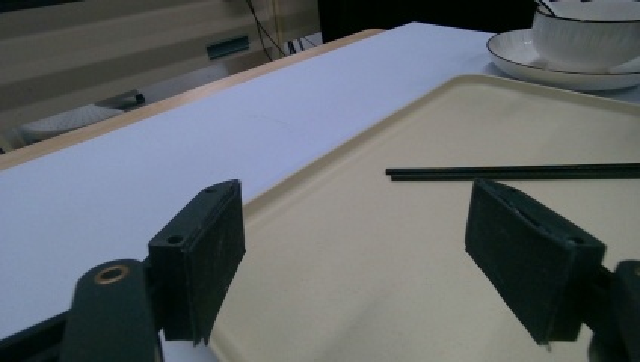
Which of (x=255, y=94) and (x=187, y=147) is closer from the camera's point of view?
(x=187, y=147)

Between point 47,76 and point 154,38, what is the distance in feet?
1.201

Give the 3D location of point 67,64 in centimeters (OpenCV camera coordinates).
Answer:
(-84.0, -39.0, 107.8)

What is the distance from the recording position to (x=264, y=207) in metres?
0.231

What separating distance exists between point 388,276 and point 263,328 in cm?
7.2

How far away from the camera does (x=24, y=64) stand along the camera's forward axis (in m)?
1.010

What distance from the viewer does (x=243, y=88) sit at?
1.396 ft

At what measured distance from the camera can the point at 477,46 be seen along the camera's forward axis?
1.615 ft

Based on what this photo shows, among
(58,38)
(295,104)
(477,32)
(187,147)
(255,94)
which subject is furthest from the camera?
(58,38)

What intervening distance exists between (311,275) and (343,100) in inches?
9.40

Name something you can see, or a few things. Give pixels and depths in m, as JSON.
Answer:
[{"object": "plate", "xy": [529, 68], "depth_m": 0.336}, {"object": "chopsticks", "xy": [521, 172], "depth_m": 0.240}, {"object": "white bowl", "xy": [584, 33], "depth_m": 0.313}]

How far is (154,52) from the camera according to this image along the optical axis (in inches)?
48.68

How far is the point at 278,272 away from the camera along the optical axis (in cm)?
19.0

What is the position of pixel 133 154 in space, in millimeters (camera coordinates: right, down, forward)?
(-178, -25, 311)

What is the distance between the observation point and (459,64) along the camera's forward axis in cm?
43.8

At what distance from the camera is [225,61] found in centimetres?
142.4

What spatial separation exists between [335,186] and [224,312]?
11.8 centimetres

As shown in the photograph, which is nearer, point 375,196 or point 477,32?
point 375,196
